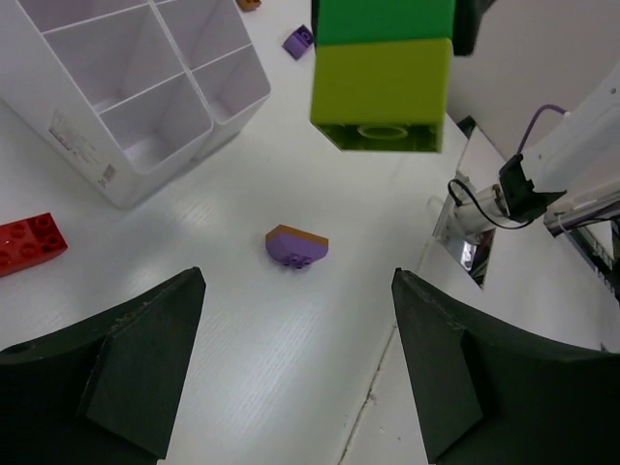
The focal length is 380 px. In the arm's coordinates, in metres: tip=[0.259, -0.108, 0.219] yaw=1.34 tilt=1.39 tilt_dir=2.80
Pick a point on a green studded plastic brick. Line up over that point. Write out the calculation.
Green studded plastic brick: pixel (380, 92)
Spot straight below the gripper: (165, 362)
Gap right in the image ≈ -0.021 m, after correcting for the viewing angle (in raw pixels, the point is right of the landing spot)
Gap up in the image ≈ 0.017 m
Image right, in the arm's axes = (cos(yaw), sin(yaw)) = (cos(1.34), sin(1.34)) = (0.229, 0.973)
Image up, in the arm's axes = (-sin(yaw), cos(yaw)) = (-0.973, 0.229)
Move = gap right × image right + gap up × image up = -0.021 × (0.229, 0.973) + 0.017 × (-0.973, 0.229) = (-0.021, -0.017) m
Goal = tip + move = (0.259, -0.108) + (-0.021, -0.017) = (0.238, -0.125) m
Distance to move = √((-0.021)² + (-0.017)²) = 0.027 m
Lined up already (within 0.02 m)? 0.027 ≥ 0.02, so no
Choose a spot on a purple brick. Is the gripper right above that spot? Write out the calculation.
Purple brick: pixel (297, 252)
Spot straight below the gripper: (165, 362)
Gap right in the image ≈ 0.110 m
Gap up in the image ≈ 0.116 m
Image right, in the arm's axes = (cos(yaw), sin(yaw)) = (cos(1.34), sin(1.34)) = (0.229, 0.973)
Image up, in the arm's axes = (-sin(yaw), cos(yaw)) = (-0.973, 0.229)
Move = gap right × image right + gap up × image up = 0.110 × (0.229, 0.973) + 0.116 × (-0.973, 0.229) = (-0.088, 0.134) m
Goal = tip + move = (0.259, -0.108) + (-0.088, 0.134) = (0.171, 0.026) m
Distance to move = √((-0.088)² + 0.134²) = 0.160 m
Lined up (within 0.02 m)? 0.160 ≥ 0.02, so no
